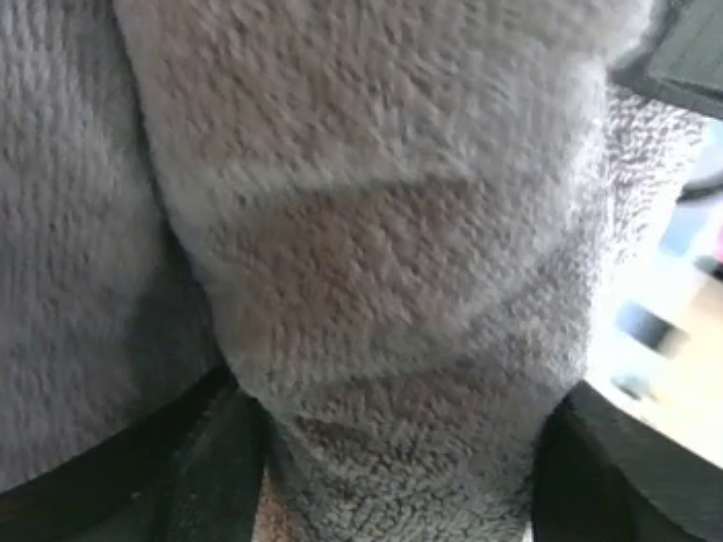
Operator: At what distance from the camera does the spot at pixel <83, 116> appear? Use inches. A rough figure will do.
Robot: 4
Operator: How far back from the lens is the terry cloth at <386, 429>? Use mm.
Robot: 106
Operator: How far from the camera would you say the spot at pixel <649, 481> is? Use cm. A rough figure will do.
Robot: 8
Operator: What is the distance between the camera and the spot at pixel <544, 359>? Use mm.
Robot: 104
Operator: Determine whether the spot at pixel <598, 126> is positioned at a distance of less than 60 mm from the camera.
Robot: No
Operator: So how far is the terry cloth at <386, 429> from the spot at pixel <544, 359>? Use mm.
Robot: 23
